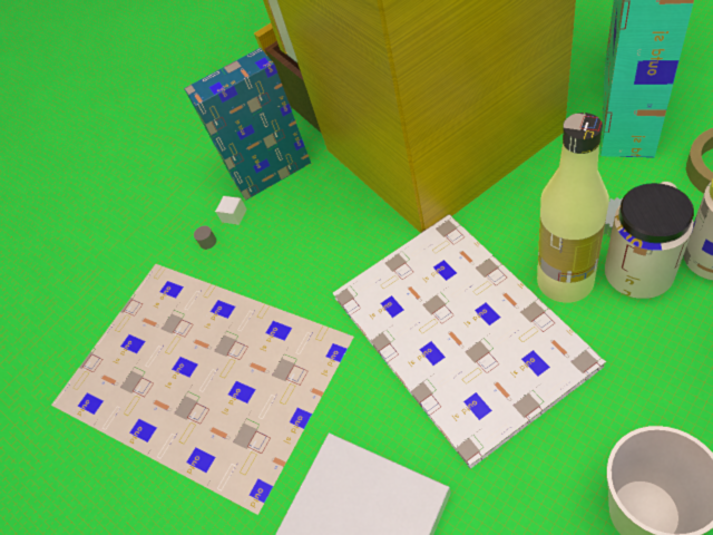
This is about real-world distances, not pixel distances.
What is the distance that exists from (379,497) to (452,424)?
0.329 feet

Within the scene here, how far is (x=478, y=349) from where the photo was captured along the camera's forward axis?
2.207 ft

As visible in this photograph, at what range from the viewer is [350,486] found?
612mm

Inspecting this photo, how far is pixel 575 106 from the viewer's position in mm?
851

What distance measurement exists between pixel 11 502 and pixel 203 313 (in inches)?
11.17

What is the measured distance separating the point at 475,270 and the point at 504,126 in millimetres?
168

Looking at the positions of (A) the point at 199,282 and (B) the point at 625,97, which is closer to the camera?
(B) the point at 625,97

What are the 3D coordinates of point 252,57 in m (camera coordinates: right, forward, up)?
(-0.123, 0.766, 0.249)

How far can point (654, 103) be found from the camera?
71.2cm

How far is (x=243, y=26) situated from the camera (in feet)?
3.632

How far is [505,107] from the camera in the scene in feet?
2.357

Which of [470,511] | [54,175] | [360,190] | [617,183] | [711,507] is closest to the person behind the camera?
[711,507]

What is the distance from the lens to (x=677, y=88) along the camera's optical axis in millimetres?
833

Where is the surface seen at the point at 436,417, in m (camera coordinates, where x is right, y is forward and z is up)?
(0.079, 0.641, -0.148)

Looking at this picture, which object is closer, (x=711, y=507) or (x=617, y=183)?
(x=711, y=507)

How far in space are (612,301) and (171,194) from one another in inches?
23.41

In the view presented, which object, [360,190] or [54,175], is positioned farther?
[54,175]

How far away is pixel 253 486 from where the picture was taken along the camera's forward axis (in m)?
0.652

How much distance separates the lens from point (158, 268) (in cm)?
84.0

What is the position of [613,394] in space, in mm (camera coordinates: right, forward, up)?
(250, 631, -123)

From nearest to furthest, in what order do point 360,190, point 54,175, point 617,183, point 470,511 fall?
point 470,511
point 617,183
point 360,190
point 54,175

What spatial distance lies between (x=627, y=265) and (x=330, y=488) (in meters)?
0.363

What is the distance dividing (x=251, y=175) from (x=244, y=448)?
14.00 inches
